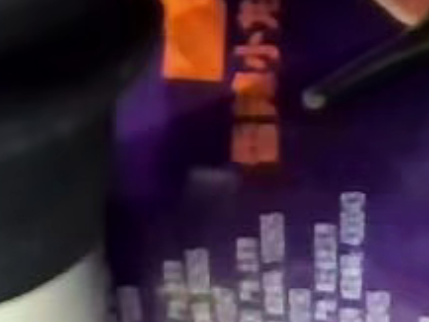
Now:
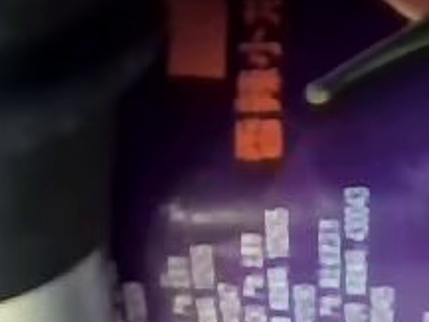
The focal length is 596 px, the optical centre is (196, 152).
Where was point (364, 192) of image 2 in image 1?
moved
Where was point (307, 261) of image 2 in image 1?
moved
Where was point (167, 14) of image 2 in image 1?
on the gripper
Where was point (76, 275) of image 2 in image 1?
on the gripper
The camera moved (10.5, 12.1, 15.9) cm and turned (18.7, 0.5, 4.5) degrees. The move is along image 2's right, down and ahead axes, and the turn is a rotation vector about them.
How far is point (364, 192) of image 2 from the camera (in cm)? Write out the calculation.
In image 1: it moved, so can't triangulate
Depth ≈ 6.5 cm
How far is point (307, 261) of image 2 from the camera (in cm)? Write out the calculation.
In image 1: it moved, so can't triangulate
Depth ≈ 6.7 cm
